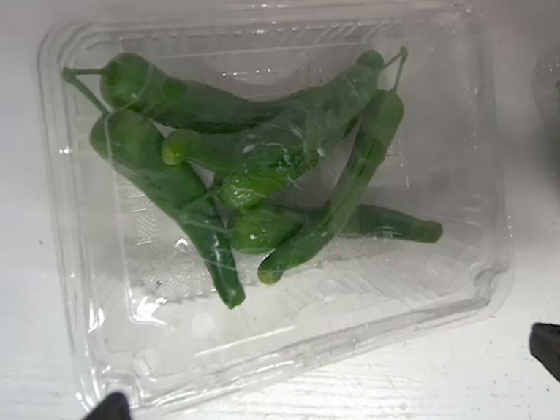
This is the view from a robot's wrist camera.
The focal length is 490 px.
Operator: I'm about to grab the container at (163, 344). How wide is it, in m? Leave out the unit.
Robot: 0.229
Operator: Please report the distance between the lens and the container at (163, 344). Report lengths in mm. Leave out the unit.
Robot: 224
